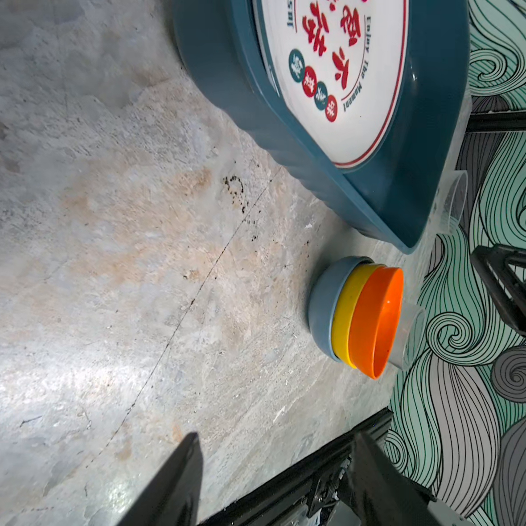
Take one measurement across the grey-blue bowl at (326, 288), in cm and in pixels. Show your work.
Physical size ~ 9.7 cm
Edge pixels: (319, 348), (347, 257)
Size in pixels = sqrt((347 - 319)**2 + (348 - 257)**2) = 95 px
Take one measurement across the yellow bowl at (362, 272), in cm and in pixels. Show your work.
Physical size ~ 9.5 cm
Edge pixels: (339, 357), (366, 263)
Size in pixels = sqrt((366 - 339)**2 + (357 - 263)**2) = 98 px
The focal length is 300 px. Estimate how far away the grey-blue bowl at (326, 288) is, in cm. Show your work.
Distance = focal length * physical size / size in pixels = 300 * 9.7 / 95 = 30.6 cm
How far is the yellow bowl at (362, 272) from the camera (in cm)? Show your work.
Distance = focal length * physical size / size in pixels = 300 * 9.5 / 98 = 29.1 cm
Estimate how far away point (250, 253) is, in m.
0.256
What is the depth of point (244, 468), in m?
0.322
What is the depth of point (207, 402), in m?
0.257
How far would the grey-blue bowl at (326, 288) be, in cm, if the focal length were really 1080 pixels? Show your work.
Distance = focal length * physical size / size in pixels = 1080 * 9.7 / 95 = 110.3 cm
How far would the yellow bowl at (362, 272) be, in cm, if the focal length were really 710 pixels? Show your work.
Distance = focal length * physical size / size in pixels = 710 * 9.5 / 98 = 68.8 cm
